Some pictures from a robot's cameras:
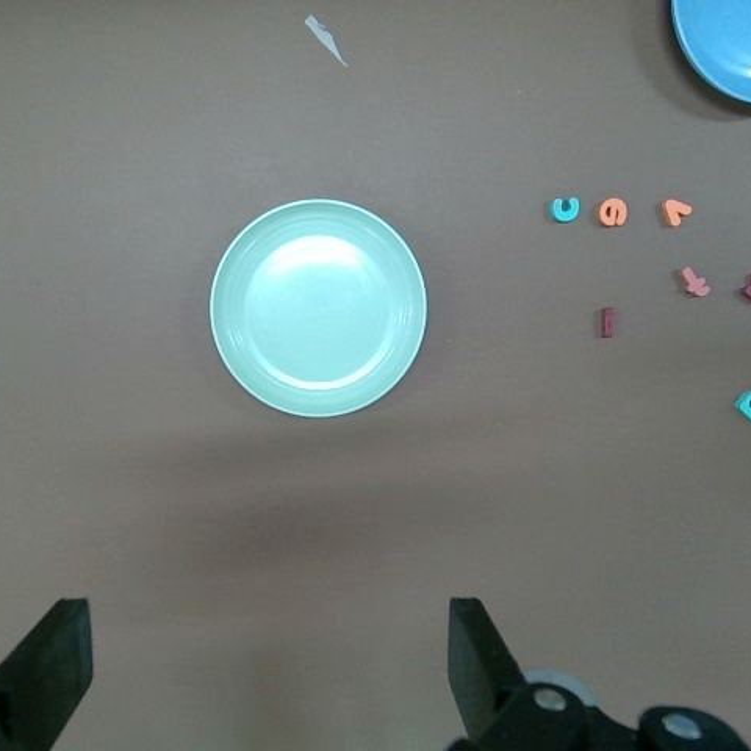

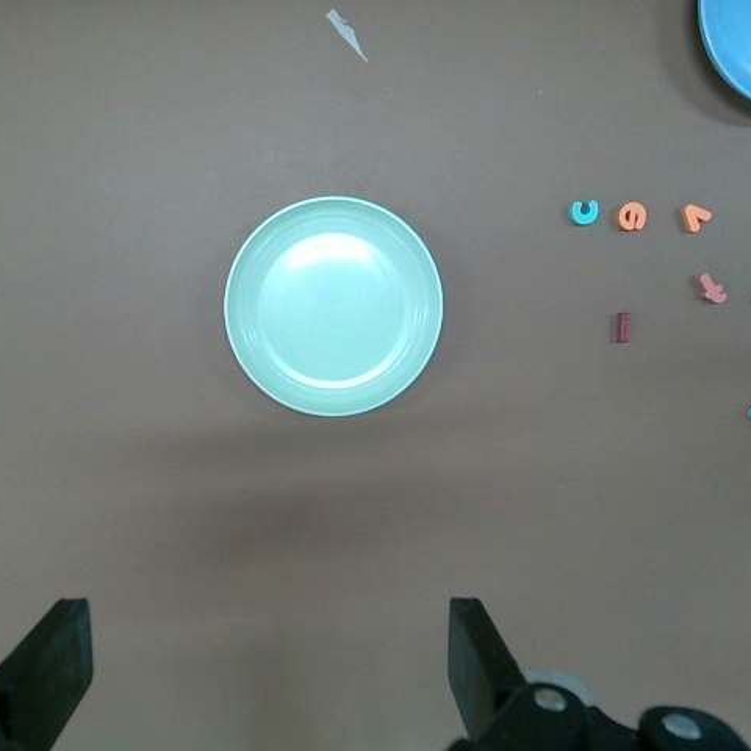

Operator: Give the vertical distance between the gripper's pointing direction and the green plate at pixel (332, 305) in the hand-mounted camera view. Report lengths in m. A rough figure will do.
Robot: 0.10 meters up
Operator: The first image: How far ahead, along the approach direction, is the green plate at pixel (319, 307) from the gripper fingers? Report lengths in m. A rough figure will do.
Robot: 0.42 meters
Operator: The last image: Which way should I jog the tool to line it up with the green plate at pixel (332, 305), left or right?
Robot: Right
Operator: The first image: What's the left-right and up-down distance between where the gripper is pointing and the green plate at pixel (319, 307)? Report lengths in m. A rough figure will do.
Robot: 0.02 meters right, 0.10 meters up
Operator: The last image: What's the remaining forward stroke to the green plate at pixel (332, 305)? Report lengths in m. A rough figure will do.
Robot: 0.41 meters
